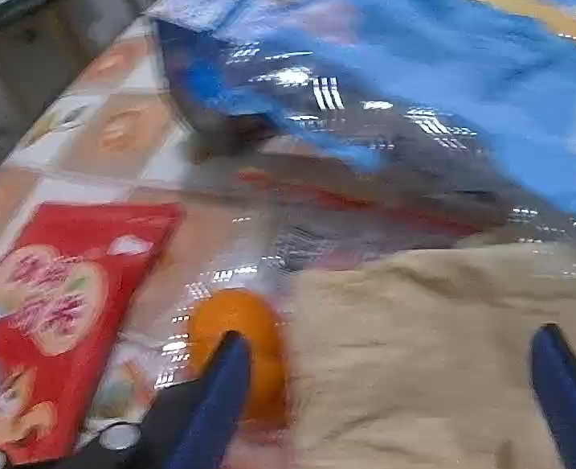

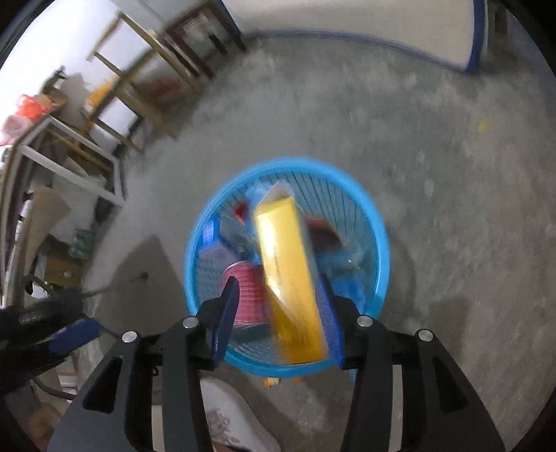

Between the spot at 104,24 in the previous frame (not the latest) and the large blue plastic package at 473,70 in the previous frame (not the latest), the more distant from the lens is the spot at 104,24 in the previous frame (not the latest).
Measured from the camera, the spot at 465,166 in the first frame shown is 164 millimetres away.
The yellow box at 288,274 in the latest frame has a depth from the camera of 130 millimetres.
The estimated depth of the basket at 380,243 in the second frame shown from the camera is 177 millimetres.
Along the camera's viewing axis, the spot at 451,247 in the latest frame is 303 millimetres out.
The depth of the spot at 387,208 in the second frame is 385 millimetres.
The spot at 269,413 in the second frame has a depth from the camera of 340 millimetres.
